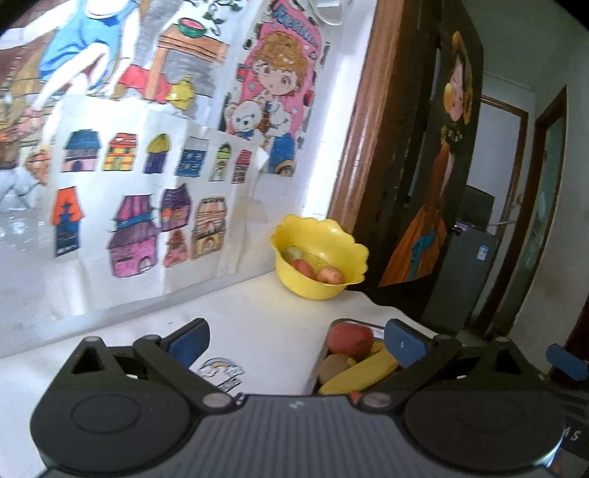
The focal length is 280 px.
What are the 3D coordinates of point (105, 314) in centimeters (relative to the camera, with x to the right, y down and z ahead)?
(-26.4, 8.1, 30.2)

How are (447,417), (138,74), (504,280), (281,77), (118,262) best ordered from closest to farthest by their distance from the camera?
(447,417) < (138,74) < (118,262) < (281,77) < (504,280)

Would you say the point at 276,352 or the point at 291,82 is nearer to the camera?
the point at 276,352

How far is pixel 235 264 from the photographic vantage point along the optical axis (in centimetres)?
53.7

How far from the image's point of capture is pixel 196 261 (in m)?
0.432

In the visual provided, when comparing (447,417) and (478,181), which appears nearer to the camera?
(447,417)

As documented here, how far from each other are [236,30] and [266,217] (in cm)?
38.2

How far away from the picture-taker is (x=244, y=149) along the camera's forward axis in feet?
1.443

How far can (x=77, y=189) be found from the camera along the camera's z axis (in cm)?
22.7

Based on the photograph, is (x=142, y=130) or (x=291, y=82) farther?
(x=291, y=82)

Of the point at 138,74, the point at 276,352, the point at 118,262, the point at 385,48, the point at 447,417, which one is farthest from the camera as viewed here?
the point at 385,48

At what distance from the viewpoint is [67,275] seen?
0.242 meters

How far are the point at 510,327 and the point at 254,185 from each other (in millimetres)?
1696

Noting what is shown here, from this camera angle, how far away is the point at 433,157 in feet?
3.009

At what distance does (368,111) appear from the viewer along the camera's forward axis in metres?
0.576

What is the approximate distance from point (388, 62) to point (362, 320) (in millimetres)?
624

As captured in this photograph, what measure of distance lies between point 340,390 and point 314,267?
16.25 inches

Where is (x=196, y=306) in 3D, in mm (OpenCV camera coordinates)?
(-168, 85, 430)

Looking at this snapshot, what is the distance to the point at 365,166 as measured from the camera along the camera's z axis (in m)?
0.610

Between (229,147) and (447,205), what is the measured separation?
1.154 meters

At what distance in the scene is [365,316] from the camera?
1.827 feet

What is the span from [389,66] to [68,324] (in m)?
0.819

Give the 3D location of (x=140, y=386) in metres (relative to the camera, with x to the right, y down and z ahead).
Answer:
(-0.041, 0.035, 0.057)
